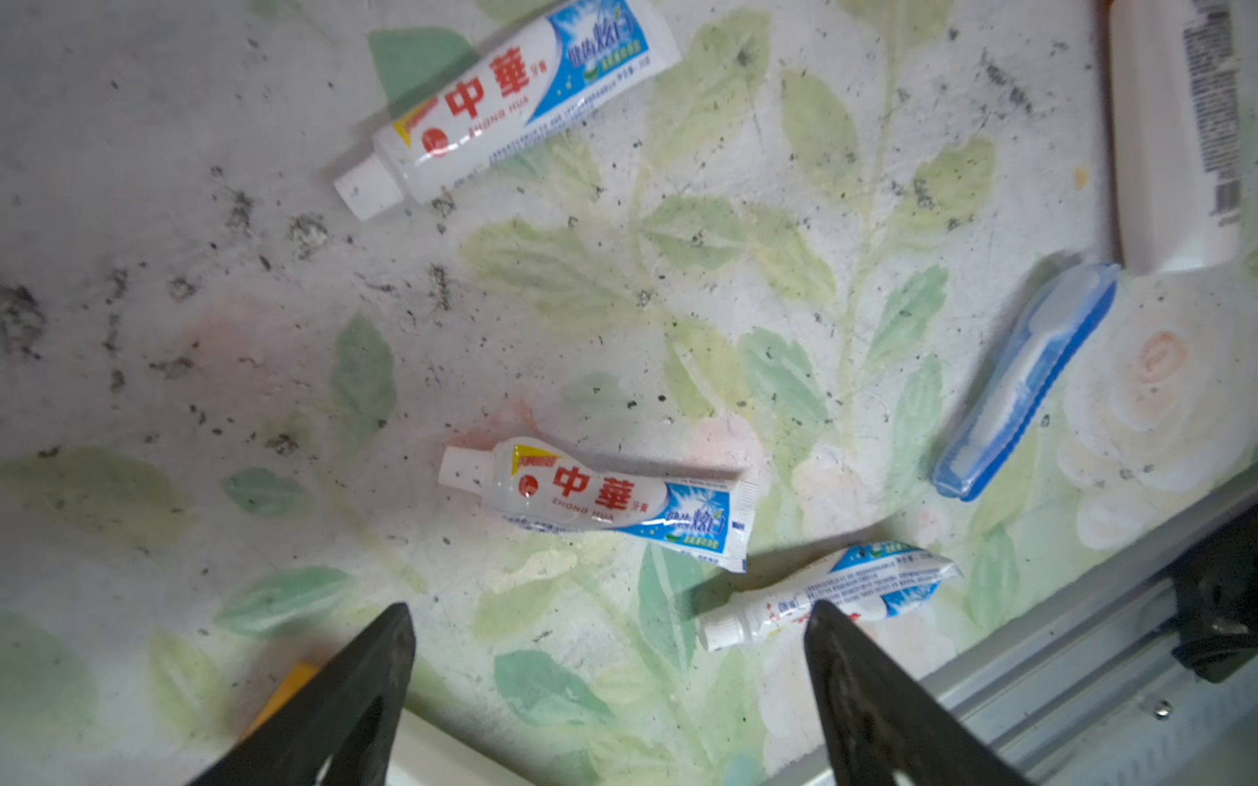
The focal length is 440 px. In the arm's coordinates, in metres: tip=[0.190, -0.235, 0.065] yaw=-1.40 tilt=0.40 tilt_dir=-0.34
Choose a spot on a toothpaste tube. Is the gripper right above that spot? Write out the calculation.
Toothpaste tube: pixel (591, 47)
Going straight down, the gripper lands at: (589, 540)
Gap right in the image ≈ 0.003 m
Gap up in the image ≈ 0.134 m
Image right, in the arm's axes = (cos(yaw), sin(yaw)) = (cos(-1.40), sin(-1.40)) = (0.170, -0.985)
Image up, in the arm's axes = (-sin(yaw), cos(yaw)) = (0.985, 0.170)
Move = gap right × image right + gap up × image up = 0.003 × (0.170, -0.985) + 0.134 × (0.985, 0.170) = (0.133, 0.020) m
Target = tip + move = (0.190, -0.235) + (0.133, 0.020) = (0.323, -0.215) m
Length of the move = √(0.133² + 0.020²) = 0.134 m
Lined up (within 0.02 m)? 0.134 ≥ 0.02, so no
